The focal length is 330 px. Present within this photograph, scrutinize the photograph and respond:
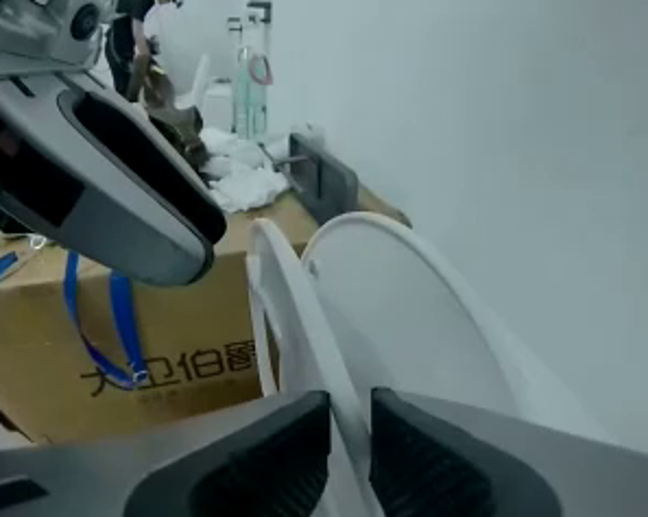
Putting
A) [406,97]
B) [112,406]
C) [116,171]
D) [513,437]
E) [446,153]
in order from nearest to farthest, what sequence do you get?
[513,437] < [116,171] < [446,153] < [406,97] < [112,406]

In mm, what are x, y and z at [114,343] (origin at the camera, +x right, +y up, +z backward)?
(-336, -142, -489)

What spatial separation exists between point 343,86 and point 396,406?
780 mm

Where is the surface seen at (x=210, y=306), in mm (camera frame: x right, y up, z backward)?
(-180, -78, -518)

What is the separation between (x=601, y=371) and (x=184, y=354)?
596 mm

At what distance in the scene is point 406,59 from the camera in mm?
490

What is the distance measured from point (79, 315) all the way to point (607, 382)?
0.659 meters

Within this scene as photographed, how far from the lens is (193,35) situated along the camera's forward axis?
109.18 inches

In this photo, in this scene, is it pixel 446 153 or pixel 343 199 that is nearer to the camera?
pixel 446 153

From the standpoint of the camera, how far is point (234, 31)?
2.303 meters

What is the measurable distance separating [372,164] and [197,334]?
466 millimetres

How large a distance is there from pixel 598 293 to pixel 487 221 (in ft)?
0.545

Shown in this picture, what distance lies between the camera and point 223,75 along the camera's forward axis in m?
1.984

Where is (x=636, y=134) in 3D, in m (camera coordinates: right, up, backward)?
(0.264, 0.100, -0.201)

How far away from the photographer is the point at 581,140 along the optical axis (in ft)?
0.830

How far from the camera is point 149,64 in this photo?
2.121ft

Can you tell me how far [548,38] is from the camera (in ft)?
0.832

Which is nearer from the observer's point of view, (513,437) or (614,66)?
(513,437)

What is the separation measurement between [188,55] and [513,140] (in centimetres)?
352.5

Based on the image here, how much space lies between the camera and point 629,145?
20.9cm

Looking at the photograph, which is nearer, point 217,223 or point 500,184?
point 217,223

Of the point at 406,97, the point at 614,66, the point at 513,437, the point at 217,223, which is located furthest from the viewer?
the point at 406,97

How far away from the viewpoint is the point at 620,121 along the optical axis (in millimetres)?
211
